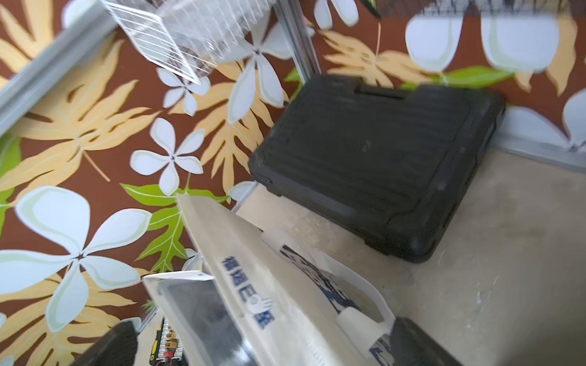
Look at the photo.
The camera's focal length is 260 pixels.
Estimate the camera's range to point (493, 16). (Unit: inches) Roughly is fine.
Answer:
Roughly 15 inches from the viewpoint.
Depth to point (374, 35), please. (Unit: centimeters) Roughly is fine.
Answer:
It's about 50 centimeters away.
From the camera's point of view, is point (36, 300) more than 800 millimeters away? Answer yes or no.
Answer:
No
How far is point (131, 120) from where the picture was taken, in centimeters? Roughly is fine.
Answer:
Roughly 41 centimeters.
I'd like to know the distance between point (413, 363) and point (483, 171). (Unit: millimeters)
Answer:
Straight line: 453 millimeters.
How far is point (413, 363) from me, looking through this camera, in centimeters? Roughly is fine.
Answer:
Point (413, 363) sits about 9 centimeters away.
